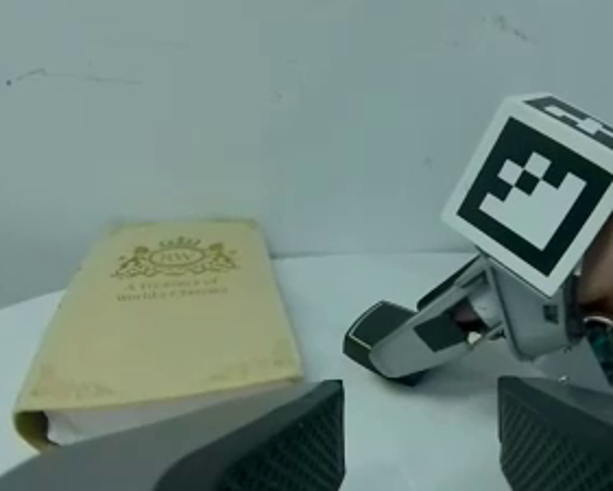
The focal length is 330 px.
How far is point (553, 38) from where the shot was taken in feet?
1.024

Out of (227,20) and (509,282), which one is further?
(227,20)

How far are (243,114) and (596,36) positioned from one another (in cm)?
52.4

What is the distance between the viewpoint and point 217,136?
327mm

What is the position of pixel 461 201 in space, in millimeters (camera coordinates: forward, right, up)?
(135, 68, 20)

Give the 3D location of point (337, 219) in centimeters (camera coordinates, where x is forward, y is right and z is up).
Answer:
(38.6, 3.4, 3.0)

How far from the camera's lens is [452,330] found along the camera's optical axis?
0.549 ft

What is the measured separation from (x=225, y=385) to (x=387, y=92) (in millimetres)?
310

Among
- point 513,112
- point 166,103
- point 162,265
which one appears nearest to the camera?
point 513,112

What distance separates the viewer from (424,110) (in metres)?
0.342

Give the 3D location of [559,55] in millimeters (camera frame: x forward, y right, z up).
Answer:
(324, 335, 276)

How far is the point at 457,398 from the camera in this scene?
0.699 feet

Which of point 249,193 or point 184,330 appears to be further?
point 249,193

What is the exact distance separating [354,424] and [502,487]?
0.330 feet

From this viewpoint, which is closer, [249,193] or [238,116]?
[238,116]

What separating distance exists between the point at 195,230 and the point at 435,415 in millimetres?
270

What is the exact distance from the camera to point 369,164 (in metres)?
0.363

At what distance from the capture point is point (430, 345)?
0.181 m

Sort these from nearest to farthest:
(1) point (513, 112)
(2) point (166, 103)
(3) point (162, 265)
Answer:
(1) point (513, 112)
(3) point (162, 265)
(2) point (166, 103)

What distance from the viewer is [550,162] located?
102 millimetres

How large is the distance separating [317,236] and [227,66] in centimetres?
20.3

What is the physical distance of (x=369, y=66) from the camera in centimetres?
31.4

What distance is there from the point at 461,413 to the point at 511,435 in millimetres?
143
